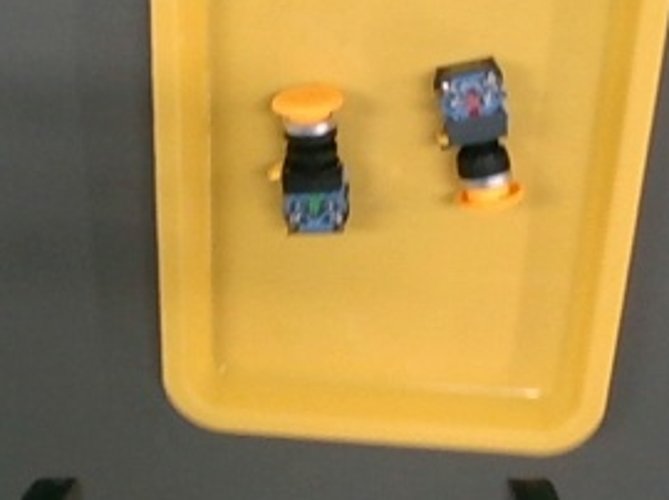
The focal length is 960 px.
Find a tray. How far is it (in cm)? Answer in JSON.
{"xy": [442, 325], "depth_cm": 58.6}
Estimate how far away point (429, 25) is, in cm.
52.2
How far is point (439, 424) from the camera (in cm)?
58.7
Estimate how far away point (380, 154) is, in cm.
55.0
